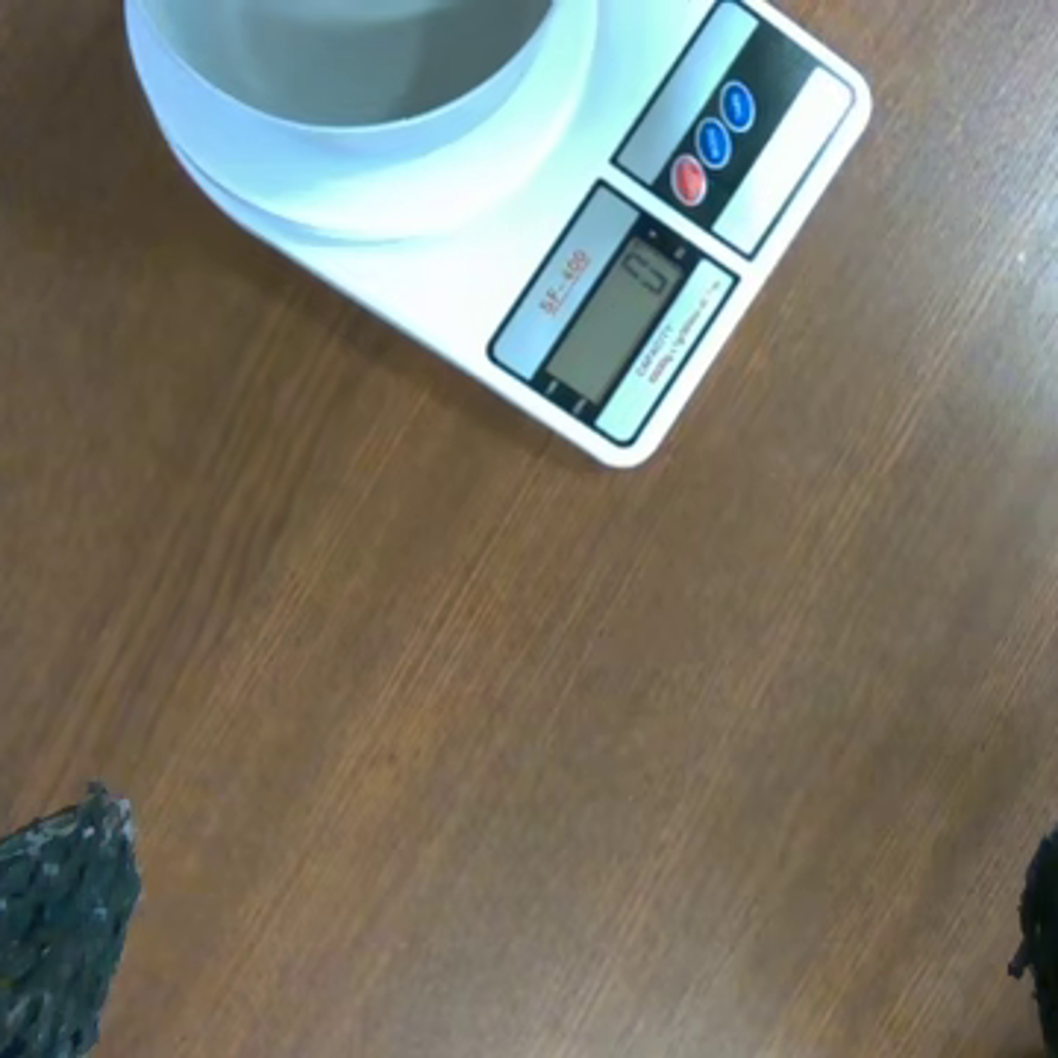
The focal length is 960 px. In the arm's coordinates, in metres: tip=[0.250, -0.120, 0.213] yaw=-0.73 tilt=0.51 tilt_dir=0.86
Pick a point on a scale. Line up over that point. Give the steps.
Scale: pixel (556, 239)
Going straight down, the gripper lands at: (601, 666)
Offset right in the image ~ -0.015 m
Offset up in the image ~ 0.137 m
Image right, in the arm's axes = (cos(yaw), sin(yaw)) = (cos(-0.73), sin(-0.73)) = (0.745, -0.667)
Image up, in the arm's axes = (-sin(yaw), cos(yaw)) = (0.667, 0.745)
Move = offset right * image right + offset up * image up = -0.015 * (0.745, -0.667) + 0.137 * (0.667, 0.745) = (0.080, 0.112) m
Goal = tip + move = (0.250, -0.120) + (0.080, 0.112) = (0.330, -0.008) m
Distance to move = sqrt(0.080**2 + 0.112**2) = 0.138 m
Already lined up (within 0.02 m)? 0.138 >= 0.02, so no
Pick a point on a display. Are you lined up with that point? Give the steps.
Display: pixel (624, 310)
Going straight down, the gripper lands at: (601, 666)
Offset right in the image ~ 0.007 m
Offset up in the image ~ 0.115 m
Image right, in the arm's axes = (cos(yaw), sin(yaw)) = (cos(-0.73), sin(-0.73)) = (0.745, -0.667)
Image up, in the arm's axes = (-sin(yaw), cos(yaw)) = (0.667, 0.745)
Move = offset right * image right + offset up * image up = 0.007 * (0.745, -0.667) + 0.115 * (0.667, 0.745) = (0.082, 0.081) m
Goal = tip + move = (0.250, -0.120) + (0.082, 0.081) = (0.332, -0.039) m
Distance to move = sqrt(0.082**2 + 0.081**2) = 0.115 m
Lined up (within 0.02 m)? 0.115 >= 0.02, so no
